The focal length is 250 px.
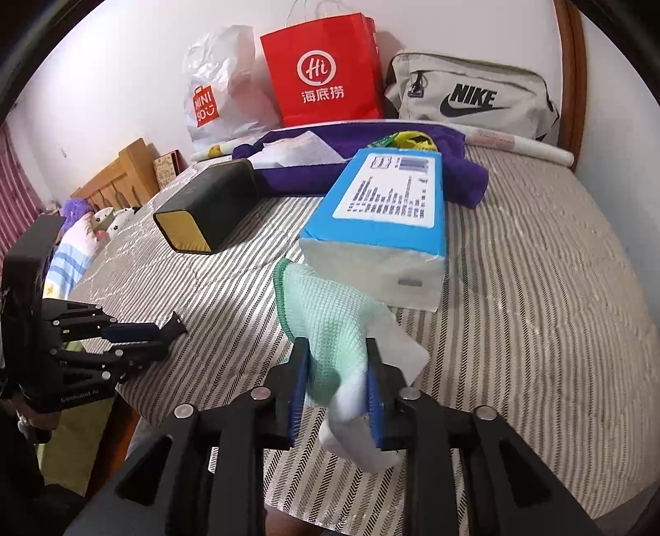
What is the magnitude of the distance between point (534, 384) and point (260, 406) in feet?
0.534

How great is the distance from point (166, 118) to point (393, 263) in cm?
103.5

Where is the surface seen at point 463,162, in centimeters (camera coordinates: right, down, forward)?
(13.4, -12.4, 22.1)

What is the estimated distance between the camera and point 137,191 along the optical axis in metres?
0.840

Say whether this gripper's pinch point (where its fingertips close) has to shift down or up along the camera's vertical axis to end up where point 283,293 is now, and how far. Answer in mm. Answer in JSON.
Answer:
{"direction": "up", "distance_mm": 29}

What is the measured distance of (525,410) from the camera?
0.357 feet

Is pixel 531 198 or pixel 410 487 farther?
pixel 531 198

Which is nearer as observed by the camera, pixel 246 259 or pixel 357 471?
pixel 357 471

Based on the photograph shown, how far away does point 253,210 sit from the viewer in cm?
30.6

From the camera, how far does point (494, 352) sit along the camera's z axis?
140 millimetres

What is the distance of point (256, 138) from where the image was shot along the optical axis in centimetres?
47.2

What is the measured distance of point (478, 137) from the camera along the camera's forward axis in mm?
346

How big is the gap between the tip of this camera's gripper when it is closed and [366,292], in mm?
54

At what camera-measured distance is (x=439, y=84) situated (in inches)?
13.40

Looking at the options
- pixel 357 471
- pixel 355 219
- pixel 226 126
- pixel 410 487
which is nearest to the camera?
pixel 410 487

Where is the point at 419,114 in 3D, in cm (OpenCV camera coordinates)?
(16.0, -31.7, 38.9)

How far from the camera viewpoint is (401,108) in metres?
0.412

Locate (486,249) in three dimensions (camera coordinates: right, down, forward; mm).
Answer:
(136, -28, 200)

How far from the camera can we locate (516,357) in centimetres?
13.3

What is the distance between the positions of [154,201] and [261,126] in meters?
0.306

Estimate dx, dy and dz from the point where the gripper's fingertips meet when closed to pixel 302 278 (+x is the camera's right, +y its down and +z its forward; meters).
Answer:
(-0.018, -0.038, 0.001)

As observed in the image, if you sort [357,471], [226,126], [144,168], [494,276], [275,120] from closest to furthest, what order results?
1. [357,471]
2. [494,276]
3. [226,126]
4. [275,120]
5. [144,168]

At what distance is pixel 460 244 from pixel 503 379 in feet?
0.416

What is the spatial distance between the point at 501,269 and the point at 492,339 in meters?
0.071

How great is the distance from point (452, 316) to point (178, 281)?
0.266 metres

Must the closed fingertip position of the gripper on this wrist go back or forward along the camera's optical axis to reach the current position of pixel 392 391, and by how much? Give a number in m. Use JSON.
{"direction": "back", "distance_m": 0.049}

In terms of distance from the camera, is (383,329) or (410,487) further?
(383,329)
